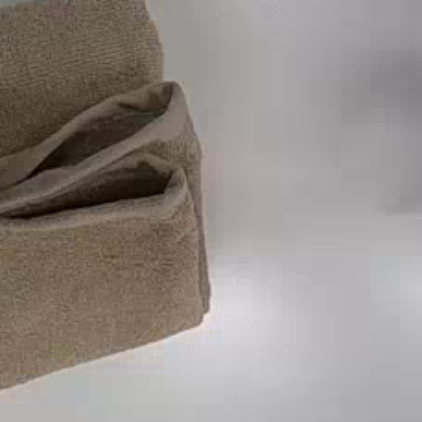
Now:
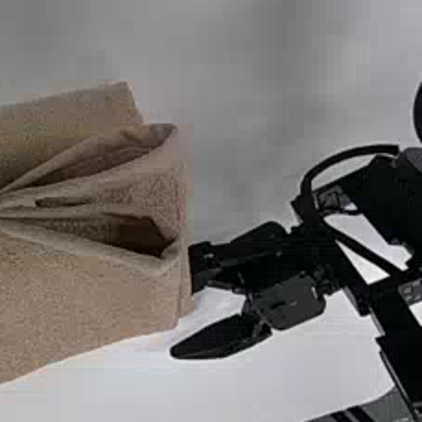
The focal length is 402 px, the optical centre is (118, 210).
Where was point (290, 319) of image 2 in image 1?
moved
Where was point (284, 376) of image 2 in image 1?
[360, 396]
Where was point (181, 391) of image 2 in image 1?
[228, 407]
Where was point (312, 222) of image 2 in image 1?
moved
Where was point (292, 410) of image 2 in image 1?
out of view
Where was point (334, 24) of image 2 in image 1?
out of view
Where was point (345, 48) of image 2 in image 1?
out of view
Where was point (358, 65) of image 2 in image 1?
out of view
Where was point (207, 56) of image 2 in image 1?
out of view
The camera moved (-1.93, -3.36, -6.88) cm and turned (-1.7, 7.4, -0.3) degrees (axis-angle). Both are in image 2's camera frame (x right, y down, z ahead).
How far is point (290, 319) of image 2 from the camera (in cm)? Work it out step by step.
Match in image 1: it moved, so can't triangulate
Depth ≈ 32.6 cm
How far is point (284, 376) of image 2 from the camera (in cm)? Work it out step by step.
Match in image 1: (360, 396)
Lens distortion: small
Without the rotation = (360, 396) rotated by (1.7, -7.4, 0.3) degrees = (291, 371)
Disparity in x = 291 − 284 = 7 px, too small to triangulate
Depth ≈ 54.2 cm
